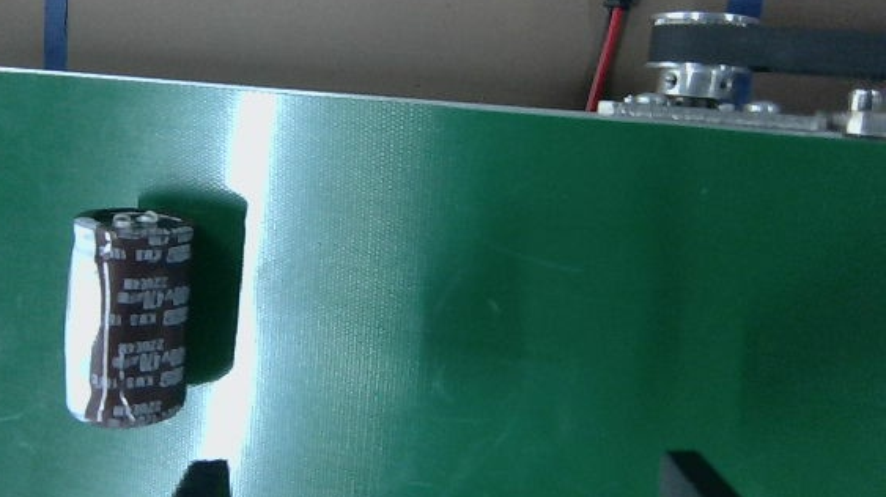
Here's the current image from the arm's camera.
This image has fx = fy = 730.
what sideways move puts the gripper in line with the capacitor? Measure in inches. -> 3.0 inches left, roughly.
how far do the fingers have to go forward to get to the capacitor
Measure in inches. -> Approx. 1.1 inches.
